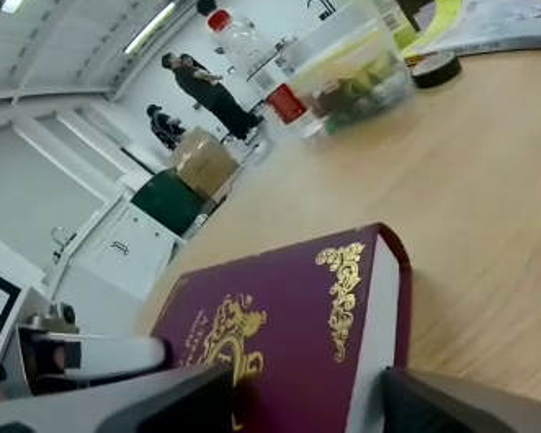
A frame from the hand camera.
Looking at this photo, is the surface at column 326, row 22 or the tub located at column 352, row 80 farther from where the picture was taken?
=> The surface at column 326, row 22
Tell me the distance between the book located at column 272, row 360 and the surface at column 344, row 67.
=> Around 27.9 centimeters
I want the one farther from the camera, the surface at column 409, row 293 or the book located at column 272, row 360.
=> The surface at column 409, row 293
